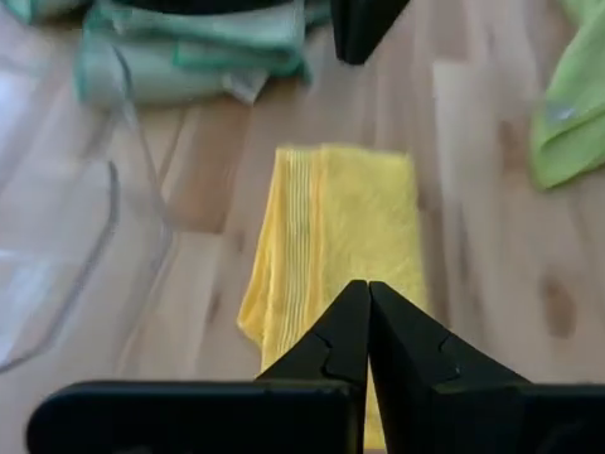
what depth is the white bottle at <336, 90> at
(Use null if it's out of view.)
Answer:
null
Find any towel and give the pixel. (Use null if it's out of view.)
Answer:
<340, 233>
